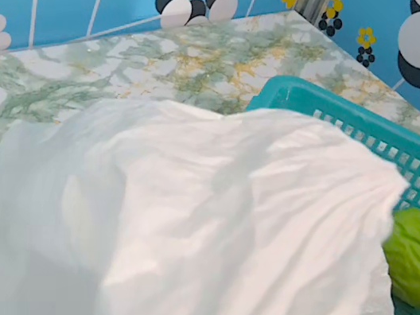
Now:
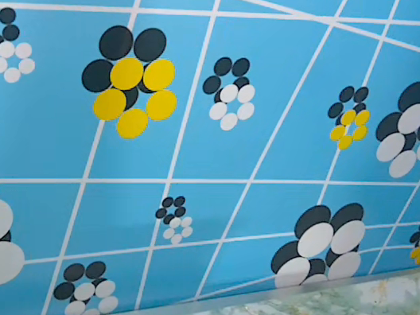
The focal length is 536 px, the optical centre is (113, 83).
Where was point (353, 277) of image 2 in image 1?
[232, 18]
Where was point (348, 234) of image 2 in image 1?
out of view
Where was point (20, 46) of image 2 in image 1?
out of view
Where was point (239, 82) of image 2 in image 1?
out of view
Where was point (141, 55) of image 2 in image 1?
out of view
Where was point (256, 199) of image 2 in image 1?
out of view
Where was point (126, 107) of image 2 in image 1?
out of view
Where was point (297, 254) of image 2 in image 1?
out of view
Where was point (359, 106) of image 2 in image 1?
out of view
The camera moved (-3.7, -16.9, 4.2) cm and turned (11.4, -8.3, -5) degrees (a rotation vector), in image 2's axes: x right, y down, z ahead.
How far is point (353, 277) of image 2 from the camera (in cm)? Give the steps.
Match in image 1: (232, 18)
Lens distortion: small, but non-square pixels can throw off triangulation
Depth ≈ 77.7 cm
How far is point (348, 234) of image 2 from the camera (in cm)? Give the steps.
Match in image 1: out of view, so can't triangulate
Depth ≈ 73.1 cm
